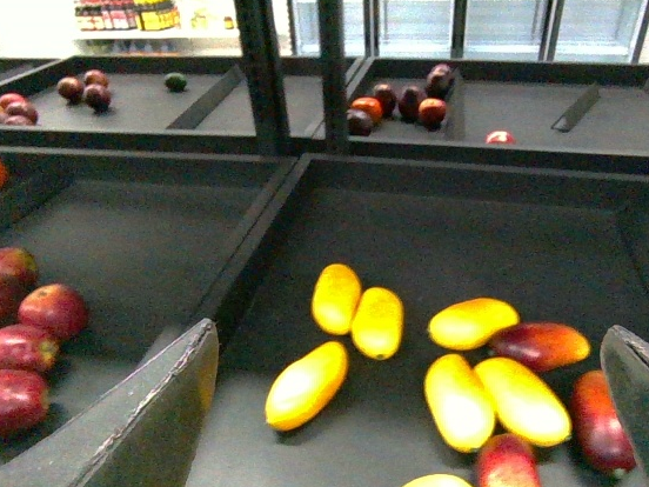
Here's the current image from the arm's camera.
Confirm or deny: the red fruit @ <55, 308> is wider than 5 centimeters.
yep
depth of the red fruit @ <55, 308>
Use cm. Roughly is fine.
~65 centimeters
